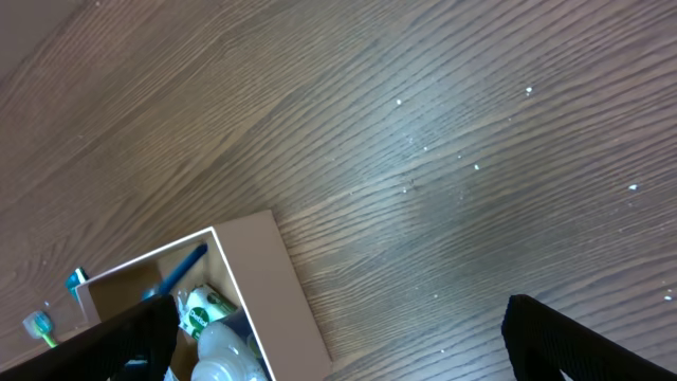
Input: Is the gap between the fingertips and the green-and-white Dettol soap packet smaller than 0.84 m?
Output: Yep.
